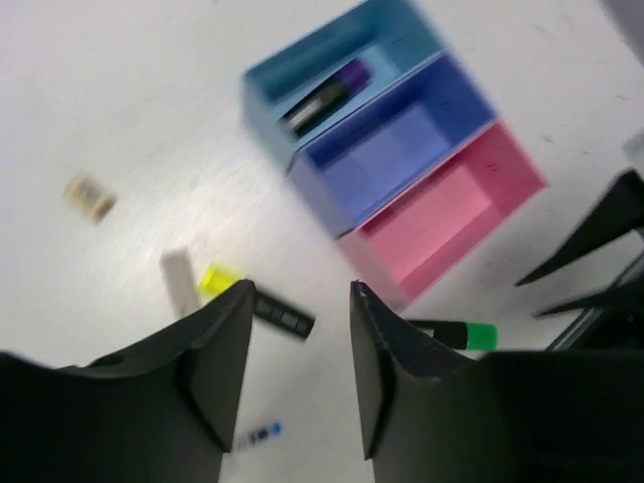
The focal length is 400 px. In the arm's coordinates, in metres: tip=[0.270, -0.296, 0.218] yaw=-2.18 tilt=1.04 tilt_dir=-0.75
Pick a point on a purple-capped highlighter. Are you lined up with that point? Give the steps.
Purple-capped highlighter: at (334, 93)
Spot straight below the gripper: (257, 296)
Offset right in the image ≈ 0.064 m
Offset up in the image ≈ 0.186 m
Image right, in the arm's axes = (cos(yaw), sin(yaw)) = (cos(-2.18), sin(-2.18)) = (-0.572, -0.820)
Image up, in the arm's axes = (-sin(yaw), cos(yaw)) = (0.820, -0.572)
Move = offset right * image right + offset up * image up = 0.064 * (-0.572, -0.820) + 0.186 * (0.820, -0.572) = (0.116, -0.159) m
New position = tip + move = (0.270, -0.296) + (0.116, -0.159) = (0.386, -0.455) m
Length of the move = sqrt(0.116^2 + (-0.159)^2) = 0.197 m
Lined up (within 0.02 m)? 0.197 >= 0.02, so no
